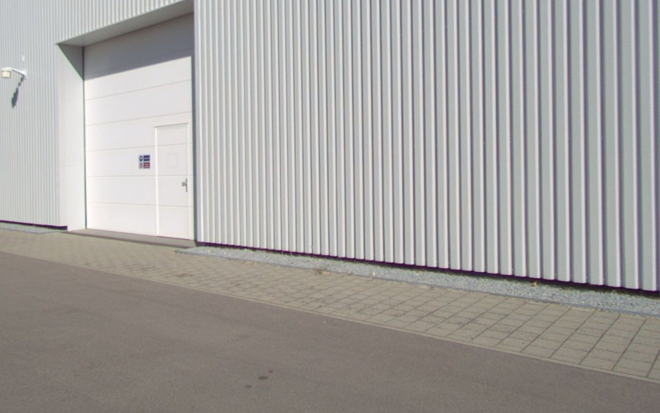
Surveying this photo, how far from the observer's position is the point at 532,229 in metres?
6.30

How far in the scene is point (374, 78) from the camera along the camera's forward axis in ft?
23.9

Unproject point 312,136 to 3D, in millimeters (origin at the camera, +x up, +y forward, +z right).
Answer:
(993, 7972, -273)

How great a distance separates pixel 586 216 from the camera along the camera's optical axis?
5935 mm

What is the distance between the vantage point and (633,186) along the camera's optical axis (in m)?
5.70

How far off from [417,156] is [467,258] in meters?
1.34

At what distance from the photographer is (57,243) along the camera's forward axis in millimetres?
10926

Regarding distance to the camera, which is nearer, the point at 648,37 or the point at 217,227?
the point at 648,37

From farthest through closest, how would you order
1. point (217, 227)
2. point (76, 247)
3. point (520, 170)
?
point (76, 247) > point (217, 227) > point (520, 170)

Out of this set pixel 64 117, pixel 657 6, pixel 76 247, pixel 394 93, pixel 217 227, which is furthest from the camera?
pixel 64 117

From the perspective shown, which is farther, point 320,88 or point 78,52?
point 78,52

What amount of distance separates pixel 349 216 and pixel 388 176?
802mm

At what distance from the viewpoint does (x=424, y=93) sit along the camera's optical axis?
6.93 m

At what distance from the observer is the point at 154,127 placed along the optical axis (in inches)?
440

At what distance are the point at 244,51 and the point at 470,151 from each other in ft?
13.4

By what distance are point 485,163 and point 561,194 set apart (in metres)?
0.85

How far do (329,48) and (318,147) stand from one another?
1371 millimetres

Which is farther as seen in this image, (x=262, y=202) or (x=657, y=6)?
(x=262, y=202)

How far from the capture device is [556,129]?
6081 millimetres

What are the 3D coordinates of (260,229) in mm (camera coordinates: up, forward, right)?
(-349, 8660, -1115)

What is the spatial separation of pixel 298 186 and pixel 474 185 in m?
2.59

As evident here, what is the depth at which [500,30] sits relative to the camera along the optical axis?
6.37 meters

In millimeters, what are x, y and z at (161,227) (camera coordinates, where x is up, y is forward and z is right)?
(-418, 11166, -3503)
